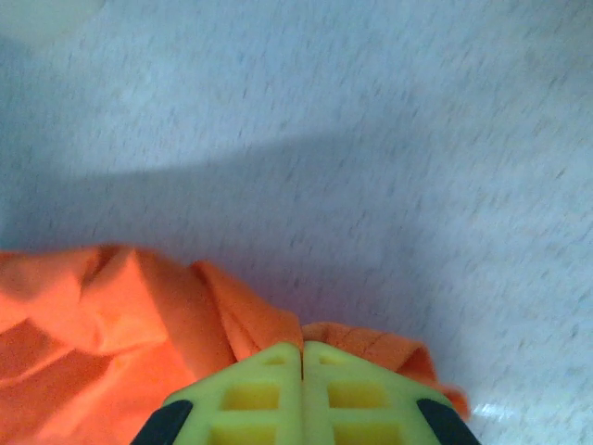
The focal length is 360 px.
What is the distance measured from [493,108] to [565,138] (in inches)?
2.00

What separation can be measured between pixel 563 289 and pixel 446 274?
0.243 feet

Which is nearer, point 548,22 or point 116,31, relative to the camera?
point 548,22

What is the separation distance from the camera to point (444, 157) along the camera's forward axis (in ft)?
0.867

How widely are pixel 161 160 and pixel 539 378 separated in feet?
1.114

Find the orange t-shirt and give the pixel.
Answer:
[185,315]

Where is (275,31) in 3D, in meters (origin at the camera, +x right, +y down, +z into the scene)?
(-0.019, -0.165, 0.305)

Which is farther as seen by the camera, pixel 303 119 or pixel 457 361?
pixel 303 119

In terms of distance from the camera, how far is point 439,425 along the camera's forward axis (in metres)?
0.056

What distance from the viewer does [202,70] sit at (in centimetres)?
32.2

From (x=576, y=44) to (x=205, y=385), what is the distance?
0.314 metres

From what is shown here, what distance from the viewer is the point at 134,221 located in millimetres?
332

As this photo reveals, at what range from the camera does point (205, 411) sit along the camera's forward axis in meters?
0.061

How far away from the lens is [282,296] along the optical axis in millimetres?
291

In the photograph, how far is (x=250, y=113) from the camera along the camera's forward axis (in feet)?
1.008

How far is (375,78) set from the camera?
11.05 inches

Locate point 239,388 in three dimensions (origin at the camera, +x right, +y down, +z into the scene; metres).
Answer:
(-0.012, 0.032, 0.072)

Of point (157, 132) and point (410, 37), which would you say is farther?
point (157, 132)
